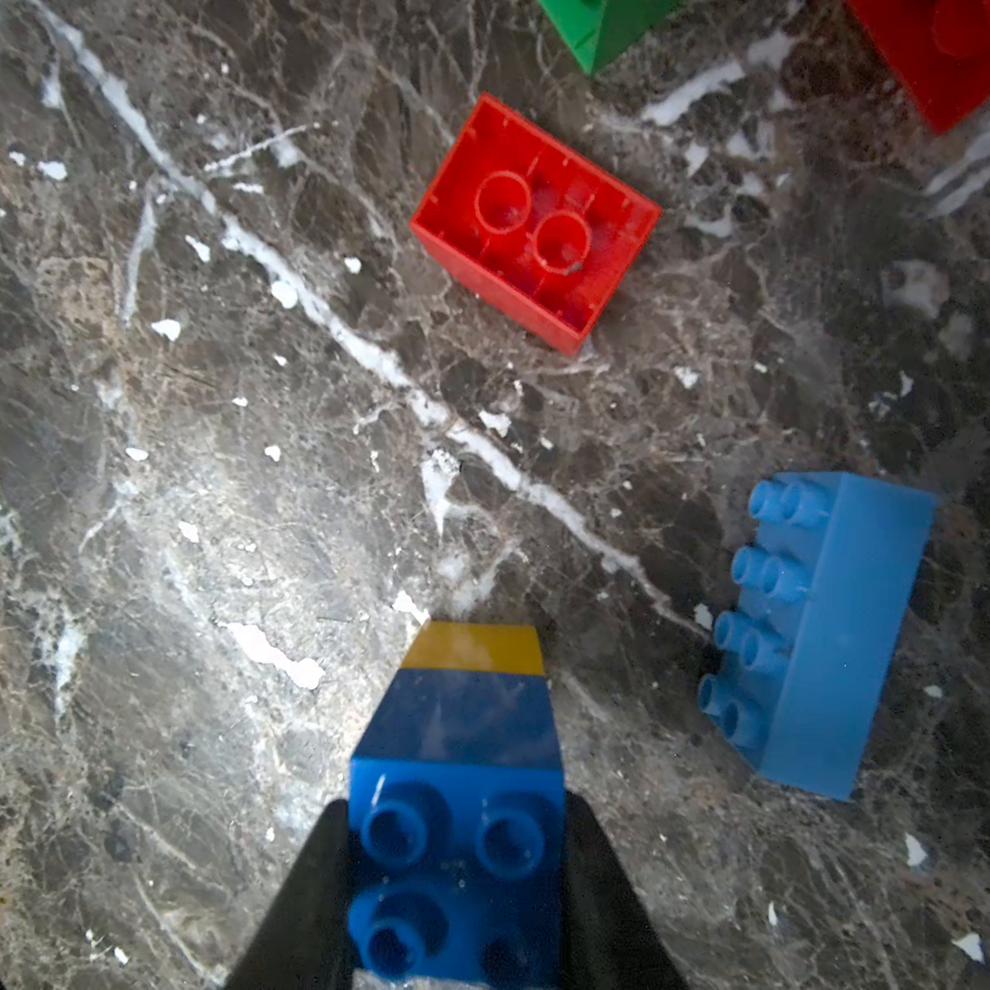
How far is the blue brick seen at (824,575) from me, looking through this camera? 4.6 inches
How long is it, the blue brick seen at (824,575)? 2.5 inches
